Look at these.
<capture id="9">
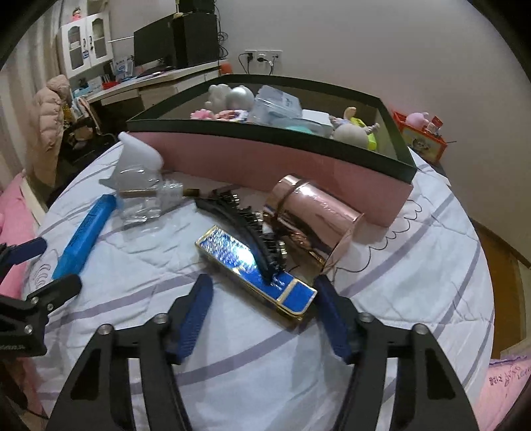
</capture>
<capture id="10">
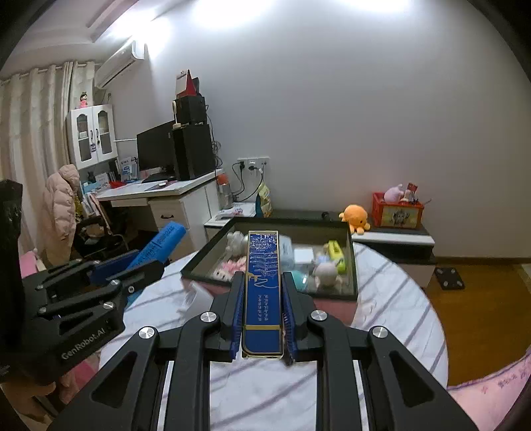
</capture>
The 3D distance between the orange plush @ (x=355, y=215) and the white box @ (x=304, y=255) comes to 32.1 inches.
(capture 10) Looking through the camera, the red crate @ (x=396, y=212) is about 40.0 inches away.
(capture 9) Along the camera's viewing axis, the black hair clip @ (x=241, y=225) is 5.0 inches out.
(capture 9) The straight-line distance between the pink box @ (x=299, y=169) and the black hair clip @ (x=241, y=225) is 2.3 inches.
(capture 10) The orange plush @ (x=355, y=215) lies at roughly 41.2 inches from the camera.
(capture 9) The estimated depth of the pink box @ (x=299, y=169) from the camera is 5.5 inches.
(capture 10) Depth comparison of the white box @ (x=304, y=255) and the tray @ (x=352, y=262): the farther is the white box.
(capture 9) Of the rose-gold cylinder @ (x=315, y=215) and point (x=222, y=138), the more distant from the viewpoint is point (x=222, y=138).
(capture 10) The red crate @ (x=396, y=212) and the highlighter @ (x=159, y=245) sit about 48.7 inches from each other.
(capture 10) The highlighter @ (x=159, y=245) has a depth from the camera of 6.2 inches.
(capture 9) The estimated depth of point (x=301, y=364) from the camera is 3.4 inches.
